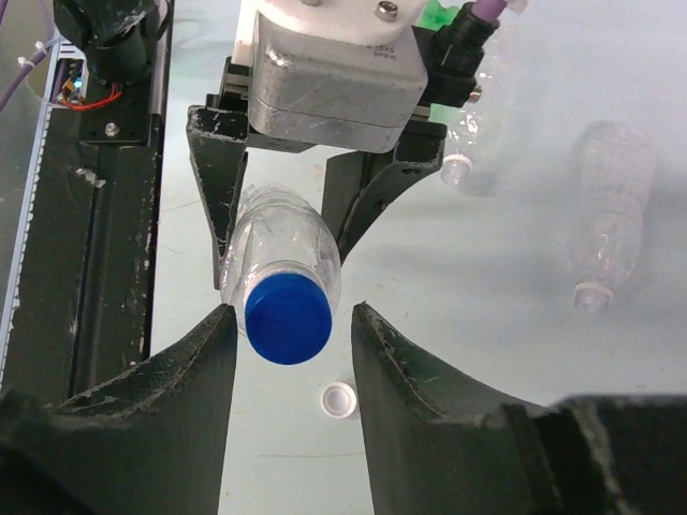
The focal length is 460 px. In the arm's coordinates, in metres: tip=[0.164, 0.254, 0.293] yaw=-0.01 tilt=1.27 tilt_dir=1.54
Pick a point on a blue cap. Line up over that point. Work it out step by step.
Blue cap: pixel (289, 311)
Spot straight below the gripper: (292, 314)
Gap right in the picture ≈ -0.001 m
Gap up in the picture ≈ 0.001 m
Picture right, in the arm's axes = (cos(yaw), sin(yaw)) = (cos(-0.01), sin(-0.01)) = (1.000, -0.010)
Picture up, in the arm's axes = (-sin(yaw), cos(yaw)) = (0.010, 1.000)
Move = gap right × picture right + gap up × picture up = -0.001 × (1.000, -0.010) + 0.001 × (0.010, 1.000) = (-0.001, 0.001) m
Goal = tip + move = (0.164, 0.254) + (-0.001, 0.001) = (0.163, 0.255) m
Distance to move = √((-0.001)² + 0.001²) = 0.001 m
Lined up before moving (within 0.02 m)? 0.001 < 0.02, so yes
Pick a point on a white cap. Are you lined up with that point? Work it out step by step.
White cap: pixel (339, 396)
Spot straight below the gripper: (292, 314)
Gap right in the picture ≈ 0.058 m
Gap up in the picture ≈ 0.000 m
Picture right, in the arm's axes = (cos(yaw), sin(yaw)) = (cos(-0.01), sin(-0.01)) = (1.000, -0.010)
Picture up, in the arm's axes = (-sin(yaw), cos(yaw)) = (0.010, 1.000)
Move = gap right × picture right + gap up × picture up = 0.058 × (1.000, -0.010) + 0.000 × (0.010, 1.000) = (0.058, -0.001) m
Goal = tip + move = (0.164, 0.254) + (0.058, -0.001) = (0.222, 0.253) m
Distance to move = √(0.058² + (-0.001)²) = 0.058 m
Lined up (within 0.02 m)? 0.058 ≥ 0.02, so no
